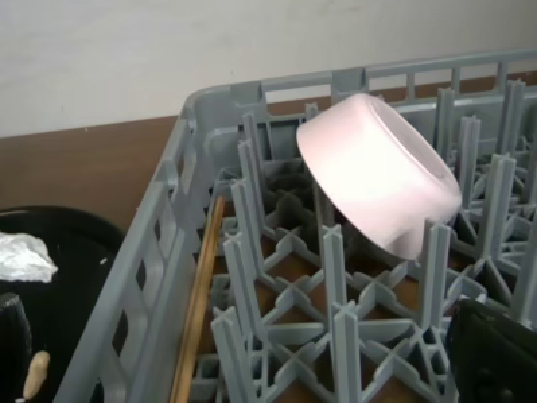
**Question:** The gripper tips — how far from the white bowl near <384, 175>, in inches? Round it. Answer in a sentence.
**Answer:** That's about 7 inches.

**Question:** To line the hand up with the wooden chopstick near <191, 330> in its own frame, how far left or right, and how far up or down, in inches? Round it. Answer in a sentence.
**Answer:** Shift 1 inch left and 5 inches down.

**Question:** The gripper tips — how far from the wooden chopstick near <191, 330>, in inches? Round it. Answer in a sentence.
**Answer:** That's about 7 inches.

